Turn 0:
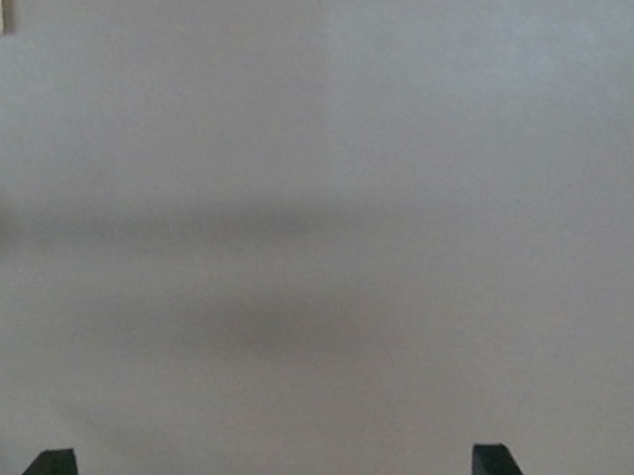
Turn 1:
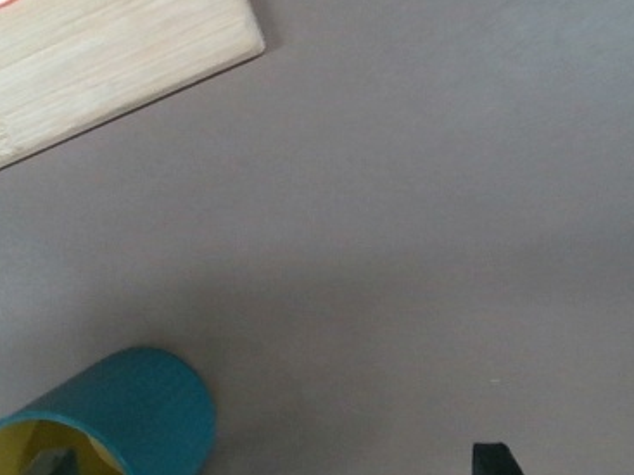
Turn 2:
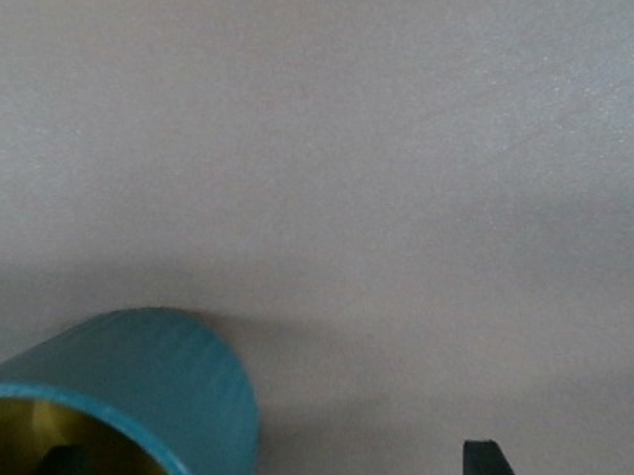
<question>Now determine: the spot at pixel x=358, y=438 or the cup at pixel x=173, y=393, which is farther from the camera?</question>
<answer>The spot at pixel x=358, y=438.</answer>
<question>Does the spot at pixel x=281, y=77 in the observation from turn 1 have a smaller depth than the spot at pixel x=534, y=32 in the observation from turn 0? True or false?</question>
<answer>True.</answer>
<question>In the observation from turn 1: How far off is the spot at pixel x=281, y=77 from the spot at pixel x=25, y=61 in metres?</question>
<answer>Approx. 0.124m.</answer>
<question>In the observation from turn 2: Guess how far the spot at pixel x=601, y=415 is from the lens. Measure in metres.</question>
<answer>Approx. 0.218m.</answer>
